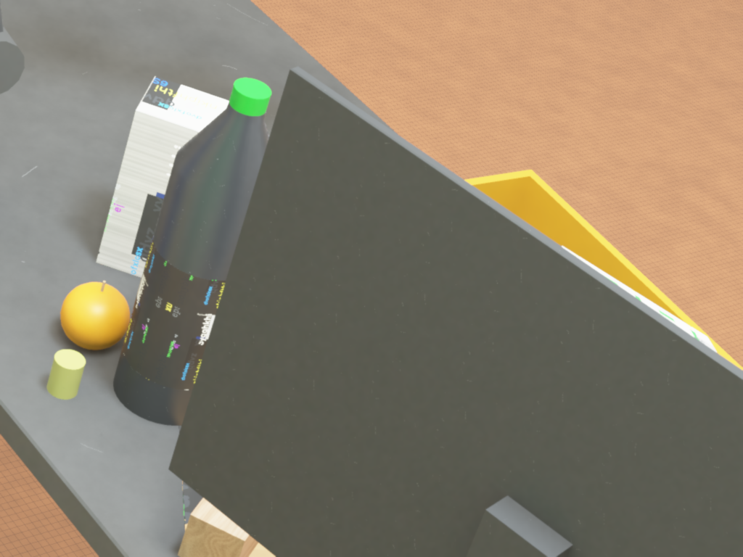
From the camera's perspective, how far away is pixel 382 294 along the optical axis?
1433mm

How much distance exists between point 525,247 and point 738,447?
0.593 feet

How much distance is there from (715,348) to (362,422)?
47.2cm

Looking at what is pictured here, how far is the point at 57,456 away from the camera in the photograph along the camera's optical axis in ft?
5.750

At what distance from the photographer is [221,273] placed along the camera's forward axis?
173.7cm

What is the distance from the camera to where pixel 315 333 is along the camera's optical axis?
4.860ft

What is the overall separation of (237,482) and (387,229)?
0.265 m

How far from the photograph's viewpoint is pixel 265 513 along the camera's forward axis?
1567 millimetres

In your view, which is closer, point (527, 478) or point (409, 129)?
point (527, 478)

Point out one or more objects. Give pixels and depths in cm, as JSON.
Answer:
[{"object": "bottle", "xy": [191, 257], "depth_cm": 172.8}]

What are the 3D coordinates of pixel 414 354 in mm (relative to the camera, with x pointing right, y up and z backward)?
(29, -50, -1431)

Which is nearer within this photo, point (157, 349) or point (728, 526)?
point (728, 526)

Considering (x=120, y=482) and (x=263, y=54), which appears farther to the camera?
(x=263, y=54)

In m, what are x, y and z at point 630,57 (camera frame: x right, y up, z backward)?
(0.554, 0.471, -4.609)

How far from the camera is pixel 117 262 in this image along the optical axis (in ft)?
6.495

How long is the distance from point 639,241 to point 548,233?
6.696 feet

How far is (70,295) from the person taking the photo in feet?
6.098

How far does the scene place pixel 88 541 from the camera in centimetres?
172.0
